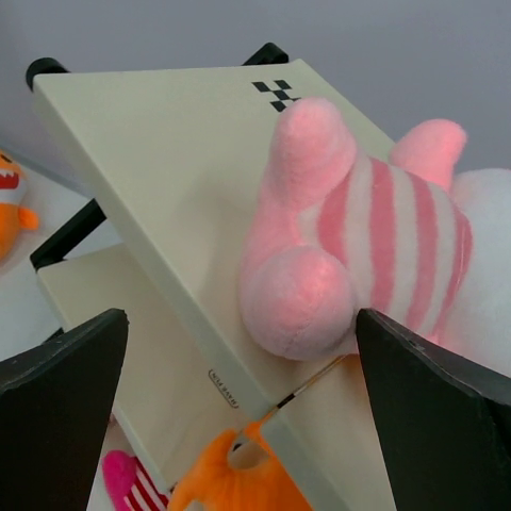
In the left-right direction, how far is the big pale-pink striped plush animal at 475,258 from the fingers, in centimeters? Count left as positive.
-9.9
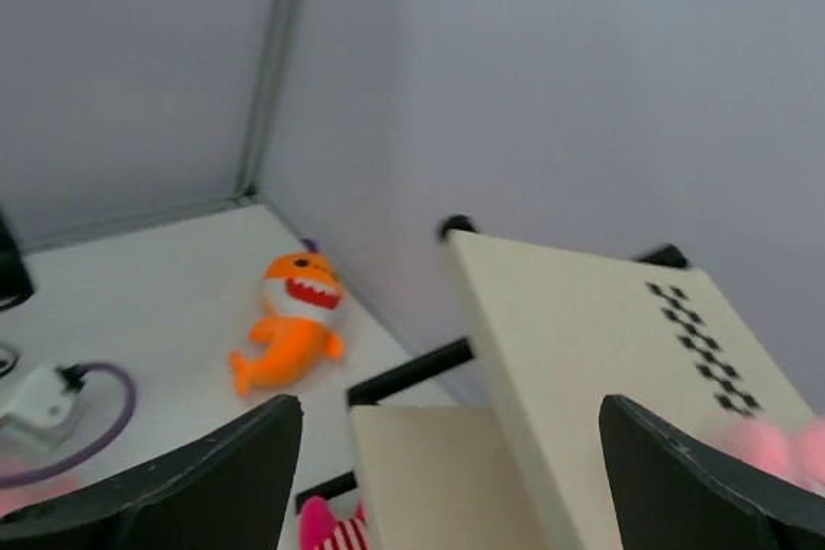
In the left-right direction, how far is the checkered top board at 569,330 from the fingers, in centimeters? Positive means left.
-6.6
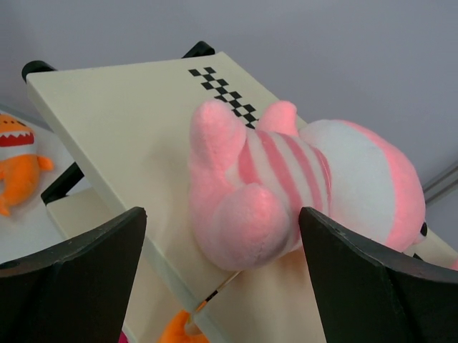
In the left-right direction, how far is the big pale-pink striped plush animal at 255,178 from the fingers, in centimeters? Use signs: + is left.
-1.8
